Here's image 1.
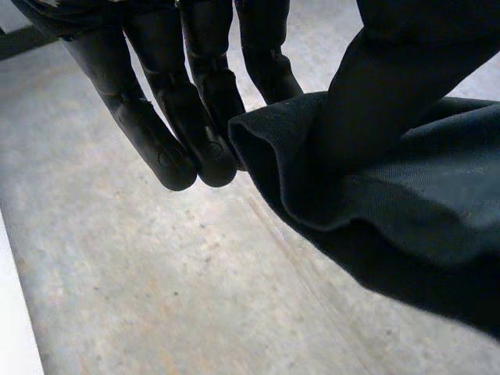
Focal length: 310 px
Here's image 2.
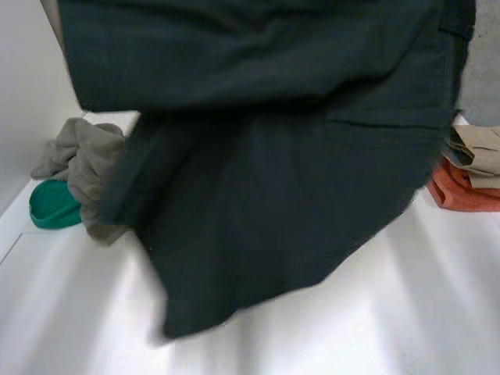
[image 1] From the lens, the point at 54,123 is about 37 inches away.
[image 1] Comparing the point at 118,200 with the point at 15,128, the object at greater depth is the point at 15,128.
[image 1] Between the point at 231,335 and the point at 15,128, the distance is 35 inches.
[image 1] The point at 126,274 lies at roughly 28 inches from the camera.
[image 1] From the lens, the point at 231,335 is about 26 inches away.
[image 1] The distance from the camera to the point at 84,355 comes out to 25 inches.
